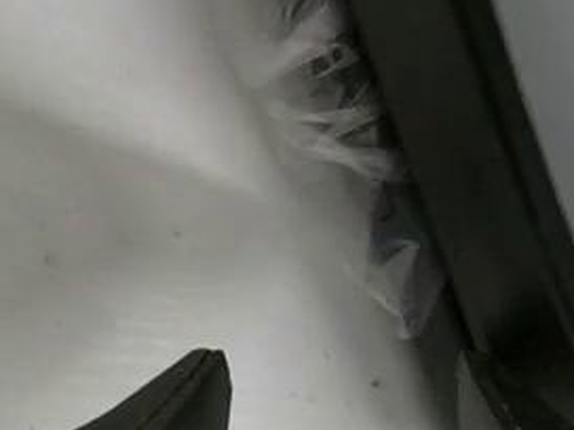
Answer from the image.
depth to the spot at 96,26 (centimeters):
16.5
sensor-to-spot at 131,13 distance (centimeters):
16.9
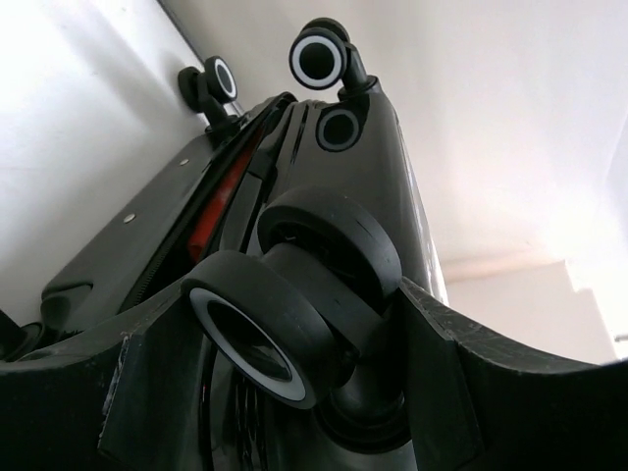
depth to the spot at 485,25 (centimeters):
48.4
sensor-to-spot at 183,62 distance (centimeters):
46.4
